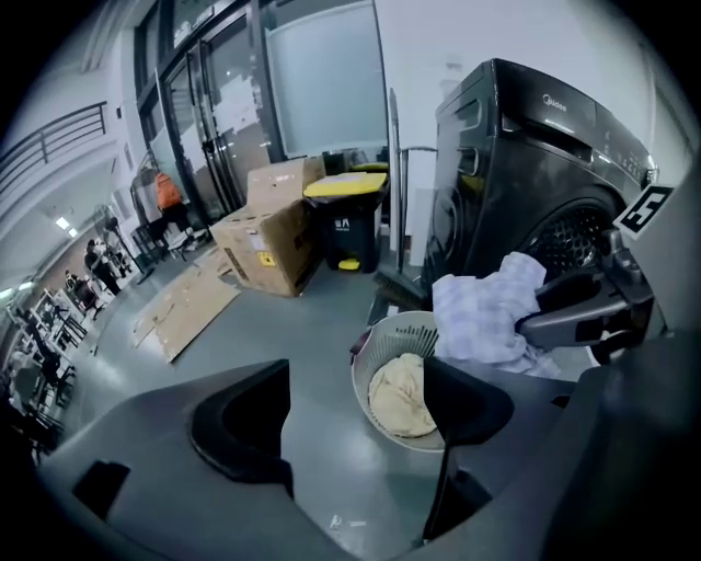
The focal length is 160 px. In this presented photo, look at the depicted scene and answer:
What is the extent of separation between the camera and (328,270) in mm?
1137

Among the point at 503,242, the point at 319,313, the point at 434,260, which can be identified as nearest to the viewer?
the point at 503,242

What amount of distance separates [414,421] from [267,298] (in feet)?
3.242

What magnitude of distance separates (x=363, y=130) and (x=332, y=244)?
0.933 metres

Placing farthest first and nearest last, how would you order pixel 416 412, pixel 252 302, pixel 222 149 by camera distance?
1. pixel 222 149
2. pixel 252 302
3. pixel 416 412

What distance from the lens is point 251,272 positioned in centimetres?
91.4

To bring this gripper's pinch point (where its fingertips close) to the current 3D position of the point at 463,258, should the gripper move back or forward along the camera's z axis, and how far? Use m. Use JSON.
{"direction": "forward", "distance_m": 0.208}

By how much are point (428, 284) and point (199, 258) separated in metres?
2.440

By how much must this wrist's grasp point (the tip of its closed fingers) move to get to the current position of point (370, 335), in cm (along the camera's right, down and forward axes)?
(3.5, 10.0, 32.3)

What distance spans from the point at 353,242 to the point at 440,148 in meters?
0.630

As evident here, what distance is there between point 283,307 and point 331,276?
36.0 centimetres

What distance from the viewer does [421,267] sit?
1073mm

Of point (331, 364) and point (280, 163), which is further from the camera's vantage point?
point (280, 163)

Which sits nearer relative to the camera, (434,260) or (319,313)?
(434,260)

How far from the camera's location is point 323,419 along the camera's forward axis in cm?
49.1

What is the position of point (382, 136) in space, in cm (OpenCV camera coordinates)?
(20.9, -106.8, 100.8)

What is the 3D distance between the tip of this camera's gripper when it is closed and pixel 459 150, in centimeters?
46.9

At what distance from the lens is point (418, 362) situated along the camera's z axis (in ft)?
1.759

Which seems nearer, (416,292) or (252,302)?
(416,292)

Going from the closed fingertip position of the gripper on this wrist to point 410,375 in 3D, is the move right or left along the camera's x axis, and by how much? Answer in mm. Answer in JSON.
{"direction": "right", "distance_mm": 167}

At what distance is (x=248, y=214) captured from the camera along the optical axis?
0.820 meters

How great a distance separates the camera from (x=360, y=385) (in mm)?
383

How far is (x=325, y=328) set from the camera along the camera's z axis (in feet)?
2.605

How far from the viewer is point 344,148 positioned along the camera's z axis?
3.701 ft

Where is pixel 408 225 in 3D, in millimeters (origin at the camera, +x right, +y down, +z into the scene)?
(355, -361, 1052)

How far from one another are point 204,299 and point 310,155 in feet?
4.818

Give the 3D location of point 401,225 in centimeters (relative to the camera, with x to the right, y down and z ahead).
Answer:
(17.1, -19.8, 58.1)
